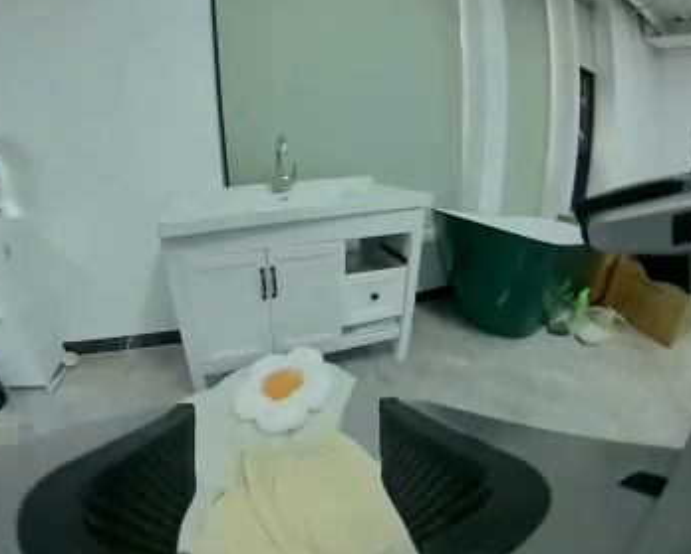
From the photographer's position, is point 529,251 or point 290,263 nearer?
point 290,263

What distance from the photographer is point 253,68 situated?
3.988 feet

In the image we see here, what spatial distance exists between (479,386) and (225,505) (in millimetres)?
1115

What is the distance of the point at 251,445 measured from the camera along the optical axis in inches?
30.48

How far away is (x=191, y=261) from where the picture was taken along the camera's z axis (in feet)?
2.865

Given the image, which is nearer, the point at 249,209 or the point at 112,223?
the point at 249,209

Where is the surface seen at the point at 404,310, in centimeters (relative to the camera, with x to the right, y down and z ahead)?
(25.5, 14.7, 131.7)

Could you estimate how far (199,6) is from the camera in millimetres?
920

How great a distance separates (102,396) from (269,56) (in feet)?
5.978

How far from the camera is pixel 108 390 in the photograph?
42.72 inches

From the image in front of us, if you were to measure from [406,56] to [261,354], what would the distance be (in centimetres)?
172.5

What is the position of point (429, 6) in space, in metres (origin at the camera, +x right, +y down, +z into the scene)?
(0.567, -1.559, 1.393)

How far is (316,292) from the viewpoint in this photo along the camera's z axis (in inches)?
43.69

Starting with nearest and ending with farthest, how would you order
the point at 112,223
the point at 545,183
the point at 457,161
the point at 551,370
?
the point at 112,223 → the point at 551,370 → the point at 457,161 → the point at 545,183

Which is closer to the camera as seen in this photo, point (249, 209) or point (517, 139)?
point (249, 209)

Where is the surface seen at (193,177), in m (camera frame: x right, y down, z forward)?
(-0.679, -0.453, 1.197)

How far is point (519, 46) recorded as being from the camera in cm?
168.9

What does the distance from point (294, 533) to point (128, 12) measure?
188.7cm

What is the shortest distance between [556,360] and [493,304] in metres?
0.439

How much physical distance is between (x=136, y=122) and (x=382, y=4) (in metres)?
1.432

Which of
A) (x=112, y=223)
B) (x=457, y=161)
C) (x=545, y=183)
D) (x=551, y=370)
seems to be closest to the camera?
(x=112, y=223)

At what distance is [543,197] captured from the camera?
227.2 centimetres

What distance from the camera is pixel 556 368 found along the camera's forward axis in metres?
1.358
